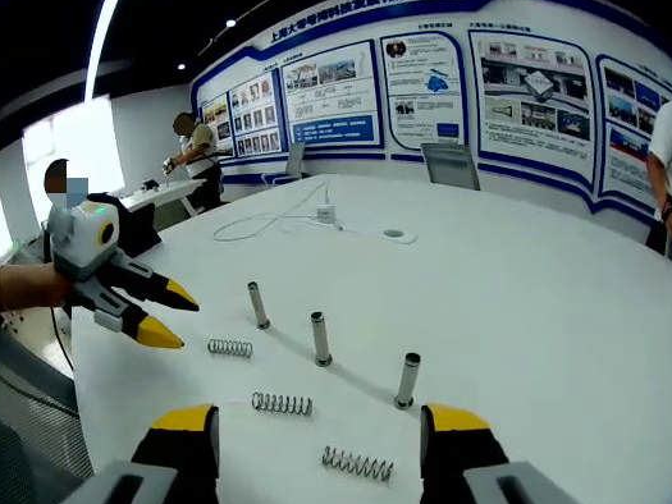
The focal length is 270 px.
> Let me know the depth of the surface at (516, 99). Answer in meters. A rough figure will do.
1.41 m
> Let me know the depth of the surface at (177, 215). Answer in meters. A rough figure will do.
2.57 m
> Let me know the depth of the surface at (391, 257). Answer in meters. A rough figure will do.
0.45 m
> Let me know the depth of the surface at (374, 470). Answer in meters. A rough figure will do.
0.14 m
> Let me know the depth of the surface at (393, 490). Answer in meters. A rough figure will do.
0.13 m
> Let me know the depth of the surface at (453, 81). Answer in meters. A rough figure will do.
1.65 m
